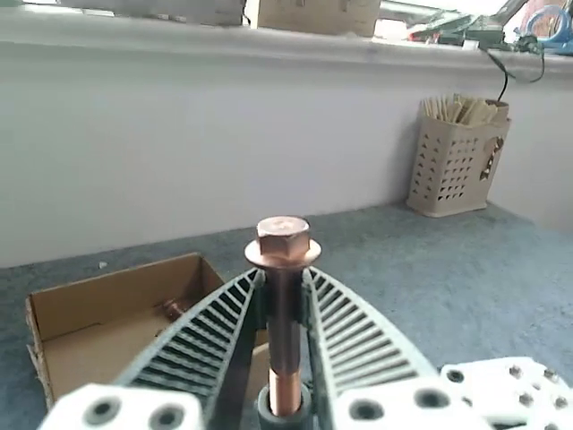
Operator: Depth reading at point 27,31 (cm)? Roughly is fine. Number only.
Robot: 36
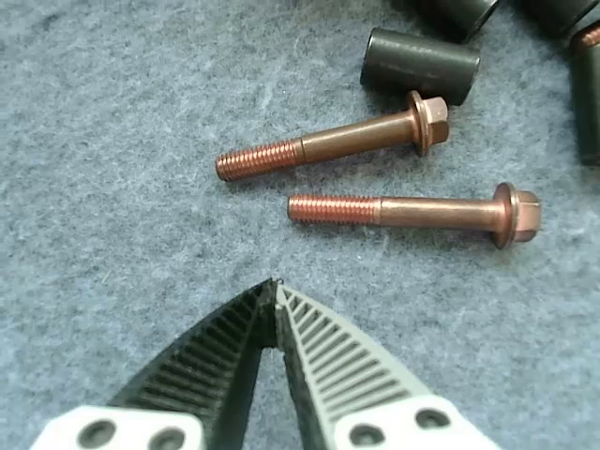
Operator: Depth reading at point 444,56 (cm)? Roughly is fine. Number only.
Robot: 13
